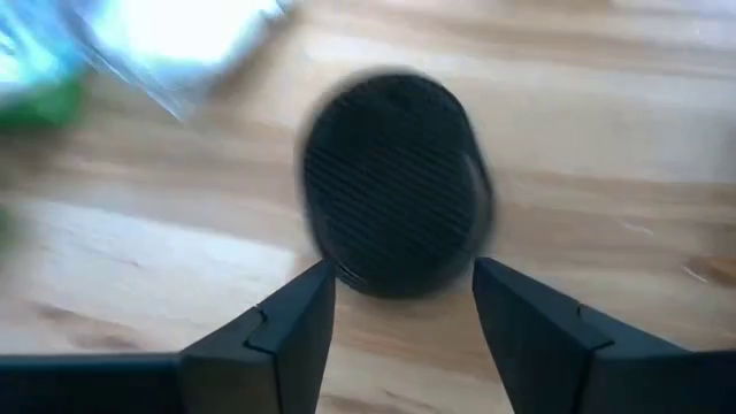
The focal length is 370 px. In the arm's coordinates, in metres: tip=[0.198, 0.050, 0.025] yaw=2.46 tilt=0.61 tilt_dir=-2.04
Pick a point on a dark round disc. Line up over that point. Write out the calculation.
Dark round disc: at (396, 183)
Where the gripper would land: (417, 277)
Gap right in the picture ≈ -0.008 m
Gap up in the picture ≈ 0.040 m
Picture right, in the arm's axes = (cos(yaw), sin(yaw)) = (cos(2.46), sin(2.46)) = (-0.777, 0.630)
Picture up, in the arm's axes = (-sin(yaw), cos(yaw)) = (-0.630, -0.777)
Move = gap right × picture right + gap up × picture up = -0.008 × (-0.777, 0.630) + 0.040 × (-0.630, -0.777) = (-0.019, -0.036) m
New position = tip + move = (0.198, 0.050) + (-0.019, -0.036) = (0.179, 0.014) m
Distance to move = √((-0.019)² + (-0.036)²) = 0.041 m
Lined up before moving (within 0.02 m)? 0.041 ≥ 0.02, so no
